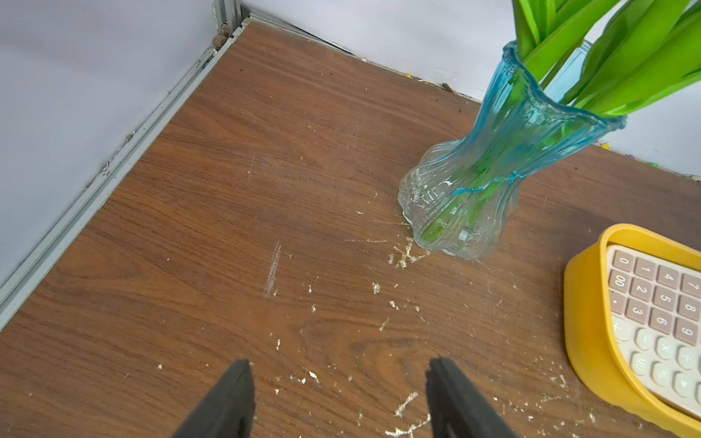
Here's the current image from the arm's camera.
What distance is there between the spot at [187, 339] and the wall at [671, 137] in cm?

66.1 centimeters

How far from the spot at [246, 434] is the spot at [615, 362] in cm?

30.3 centimeters

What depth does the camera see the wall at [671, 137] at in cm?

45.3 centimeters

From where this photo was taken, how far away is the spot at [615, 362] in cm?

26.4 centimeters

